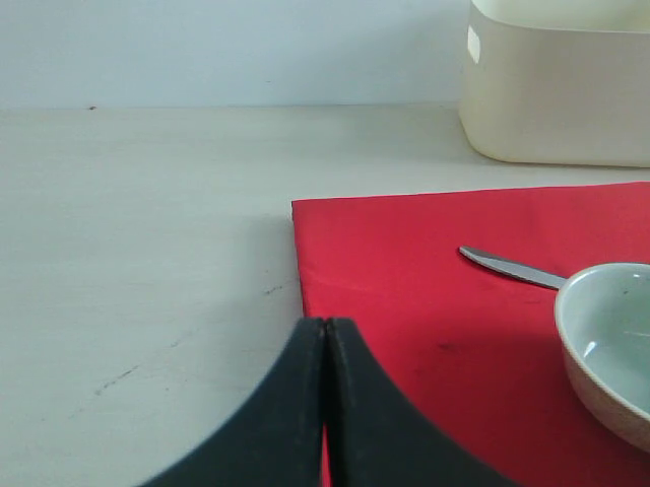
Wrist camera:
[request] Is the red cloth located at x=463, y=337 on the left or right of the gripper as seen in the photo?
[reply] Right
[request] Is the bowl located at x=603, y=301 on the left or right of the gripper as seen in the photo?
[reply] Right
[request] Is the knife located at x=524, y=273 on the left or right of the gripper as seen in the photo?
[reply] Right
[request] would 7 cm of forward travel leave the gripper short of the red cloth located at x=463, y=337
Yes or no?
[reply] Yes
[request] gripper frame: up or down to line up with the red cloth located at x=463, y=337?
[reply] Down
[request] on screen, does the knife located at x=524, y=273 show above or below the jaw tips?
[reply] Above
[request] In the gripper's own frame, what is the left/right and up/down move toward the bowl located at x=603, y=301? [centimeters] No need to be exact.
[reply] Right 17 cm and down 8 cm
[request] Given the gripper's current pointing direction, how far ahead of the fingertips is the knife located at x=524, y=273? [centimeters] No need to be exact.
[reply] 22 cm
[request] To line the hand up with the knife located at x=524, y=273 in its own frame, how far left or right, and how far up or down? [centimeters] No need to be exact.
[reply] Right 14 cm and down 9 cm
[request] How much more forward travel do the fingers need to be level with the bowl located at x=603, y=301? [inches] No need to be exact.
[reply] 7 in
